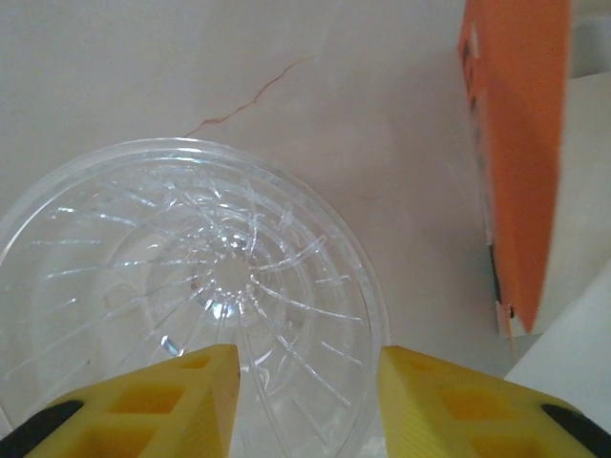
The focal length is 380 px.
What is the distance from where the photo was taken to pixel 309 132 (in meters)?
0.167

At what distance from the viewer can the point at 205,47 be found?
171 millimetres

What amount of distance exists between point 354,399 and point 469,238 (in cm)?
8.7

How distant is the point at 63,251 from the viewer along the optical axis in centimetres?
18.2

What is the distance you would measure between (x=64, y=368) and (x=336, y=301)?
13.9 cm

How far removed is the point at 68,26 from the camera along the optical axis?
18.2 cm

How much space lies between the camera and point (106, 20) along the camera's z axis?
0.585 ft

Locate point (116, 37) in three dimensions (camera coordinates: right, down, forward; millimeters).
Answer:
(-90, -92, 178)

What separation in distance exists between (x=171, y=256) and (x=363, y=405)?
11.0 centimetres

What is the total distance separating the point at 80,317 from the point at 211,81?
13.0cm

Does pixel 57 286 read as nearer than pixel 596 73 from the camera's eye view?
No

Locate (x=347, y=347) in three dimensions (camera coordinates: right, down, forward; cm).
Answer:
(1.9, 5.2, 16.5)

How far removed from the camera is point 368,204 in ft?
0.543

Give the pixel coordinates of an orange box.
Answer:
(516, 143)

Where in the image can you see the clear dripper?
(191, 267)

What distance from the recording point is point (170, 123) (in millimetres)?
177

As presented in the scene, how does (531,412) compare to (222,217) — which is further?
(222,217)

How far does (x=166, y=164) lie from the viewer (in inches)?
6.77
